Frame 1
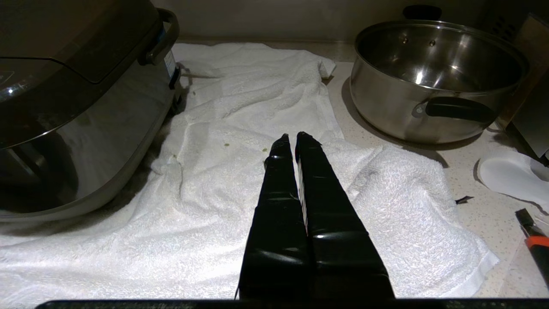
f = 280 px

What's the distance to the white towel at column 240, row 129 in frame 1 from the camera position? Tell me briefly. Maybe 460 mm.
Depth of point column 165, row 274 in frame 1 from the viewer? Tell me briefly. Around 311 mm.
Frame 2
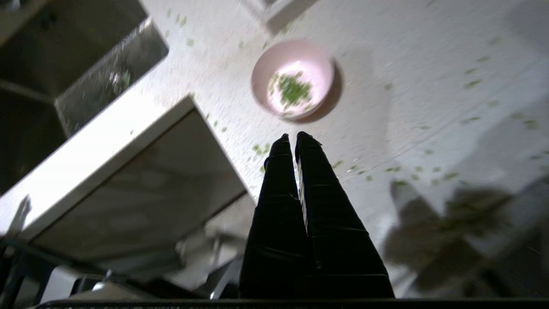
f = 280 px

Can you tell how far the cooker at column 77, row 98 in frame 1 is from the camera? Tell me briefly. 261 mm.
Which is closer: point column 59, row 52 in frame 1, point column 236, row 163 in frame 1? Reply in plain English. Point column 59, row 52 in frame 1, by the look of it.
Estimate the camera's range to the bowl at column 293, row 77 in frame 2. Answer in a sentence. It's about 418 mm away.
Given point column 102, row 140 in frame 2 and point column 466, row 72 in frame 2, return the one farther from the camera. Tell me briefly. Point column 102, row 140 in frame 2, I'd say.
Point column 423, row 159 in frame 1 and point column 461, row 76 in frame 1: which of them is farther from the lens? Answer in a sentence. Point column 461, row 76 in frame 1 is more distant.
